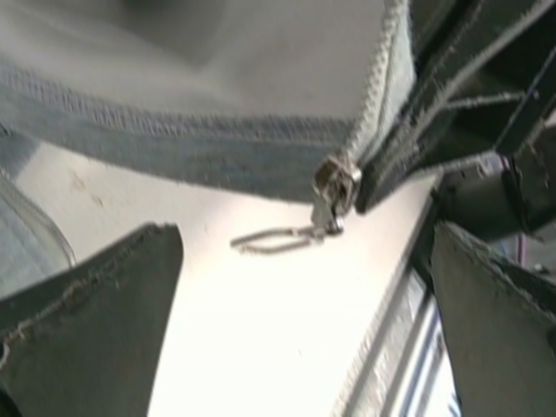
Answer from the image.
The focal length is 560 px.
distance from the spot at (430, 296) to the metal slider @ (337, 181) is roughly 36.2 centimeters
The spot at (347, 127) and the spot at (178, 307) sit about 19.5 centimeters from each other.
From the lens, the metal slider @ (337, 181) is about 13.1 centimeters away.
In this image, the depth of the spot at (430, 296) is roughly 46.5 centimeters.
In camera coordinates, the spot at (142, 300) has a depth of 12.5 centimeters.
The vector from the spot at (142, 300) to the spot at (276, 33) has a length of 6.9 centimeters.
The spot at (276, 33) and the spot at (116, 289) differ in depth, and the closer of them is the spot at (116, 289).
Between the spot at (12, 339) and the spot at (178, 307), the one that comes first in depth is the spot at (12, 339).
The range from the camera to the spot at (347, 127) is 12.9 centimeters.
